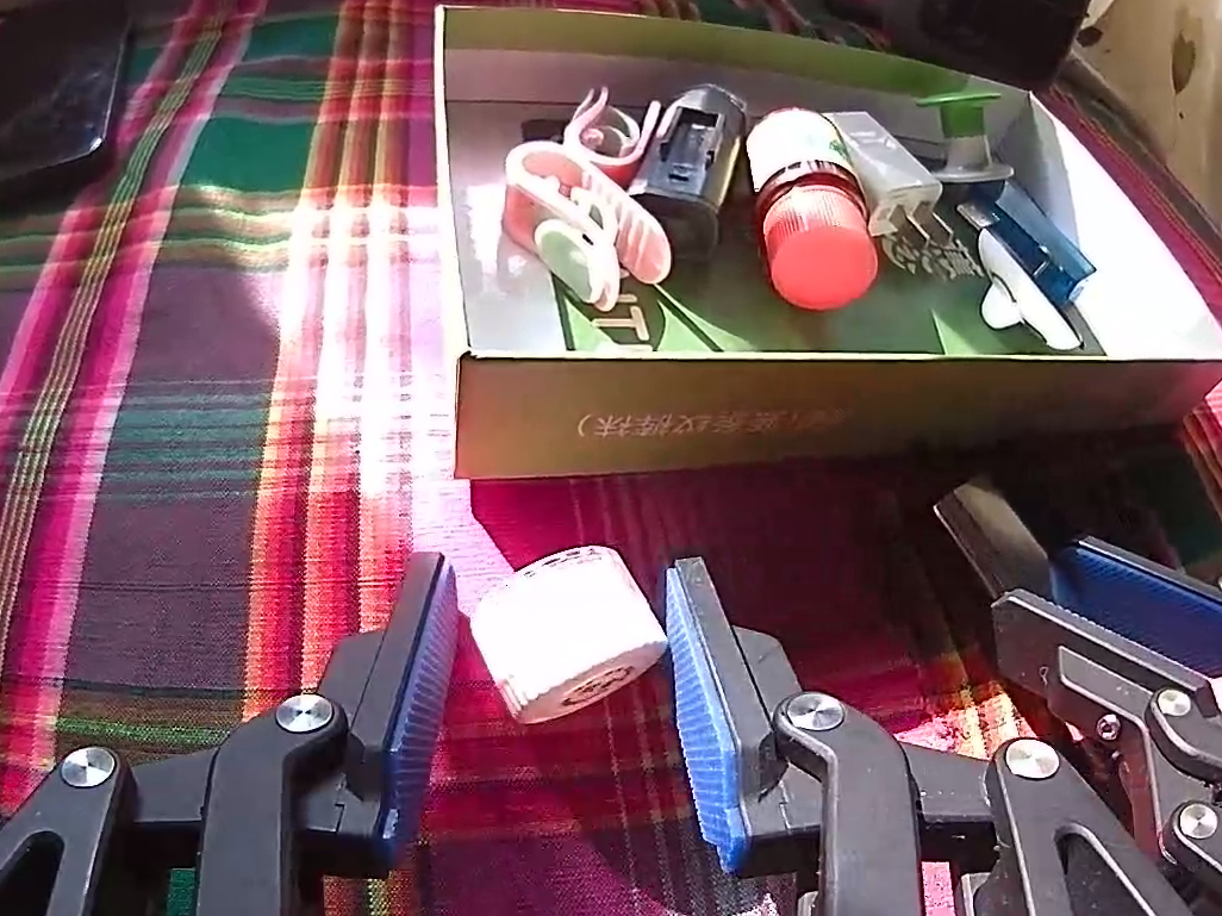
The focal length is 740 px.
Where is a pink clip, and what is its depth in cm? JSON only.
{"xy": [579, 218], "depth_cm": 16.4}
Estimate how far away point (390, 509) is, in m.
0.136
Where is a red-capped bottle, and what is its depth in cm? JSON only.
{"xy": [811, 242], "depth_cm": 16.3}
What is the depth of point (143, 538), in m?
0.124
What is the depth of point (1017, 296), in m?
0.174
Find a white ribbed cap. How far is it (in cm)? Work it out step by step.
Pixel: (569, 635)
Endpoints: (488, 670), (644, 593)
Size in pixels = √((644 - 488)² + (670 - 593)²) = 174 px
Physical size ≈ 2.6 cm
Depth = focal length · physical size / size in pixels = 740 · 2.6 / 174 = 11.1 cm
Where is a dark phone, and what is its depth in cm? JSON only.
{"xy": [43, 111], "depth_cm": 19.7}
